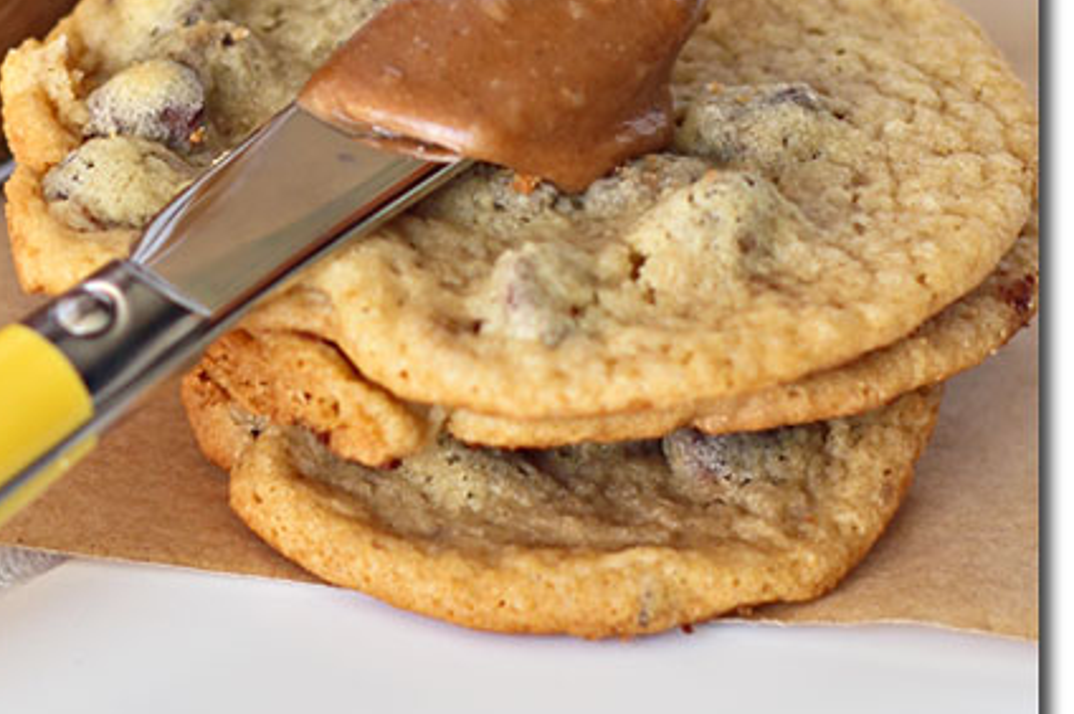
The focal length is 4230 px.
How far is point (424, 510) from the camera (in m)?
0.347
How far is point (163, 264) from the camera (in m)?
0.337
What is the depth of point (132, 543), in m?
0.350
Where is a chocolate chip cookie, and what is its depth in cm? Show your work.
Position in the image: (505, 264)
Opposite edges: (3, 74), (1029, 181)
Apparent size = √((1029 − 3)² + (181 − 74)²) = 1032 px
Real size ≈ 8.6 cm
Distance = focal length × real size / apparent size = 4230 × 8.6 / 1032 = 35.2 cm
